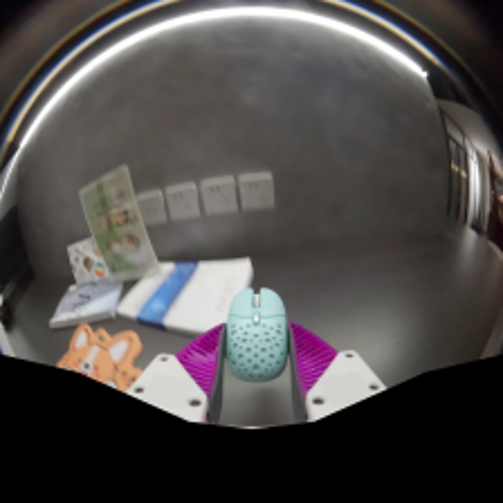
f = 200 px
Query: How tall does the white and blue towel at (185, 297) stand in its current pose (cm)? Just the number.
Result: 4
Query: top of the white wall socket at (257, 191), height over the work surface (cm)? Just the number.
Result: 23
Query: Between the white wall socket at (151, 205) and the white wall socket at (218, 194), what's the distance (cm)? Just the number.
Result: 20
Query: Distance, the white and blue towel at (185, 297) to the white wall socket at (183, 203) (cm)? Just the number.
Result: 26
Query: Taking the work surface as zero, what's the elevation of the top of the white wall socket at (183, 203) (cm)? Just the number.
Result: 23
